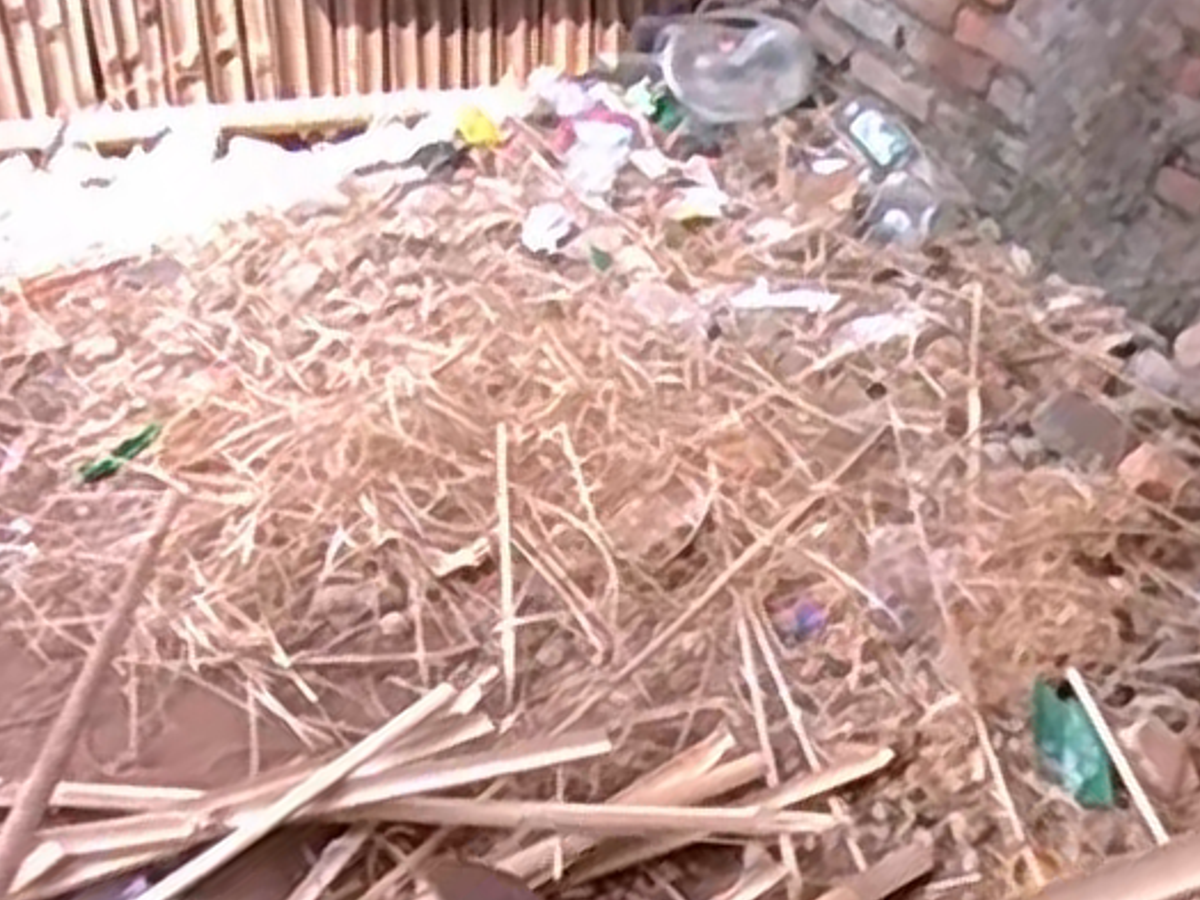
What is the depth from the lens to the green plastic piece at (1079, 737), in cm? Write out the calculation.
Edge pixels: (1037, 682), (1106, 810)
Physical size across the view: about 11.4 cm
Size in pixels = sqrt((1106 - 1037)^2 + (810 - 682)^2) = 145 px
Focal length: about 1510 px
Distance from the camera = focal length * physical size / size in pixels = 1510 * 11.4 / 145 = 118.7 cm
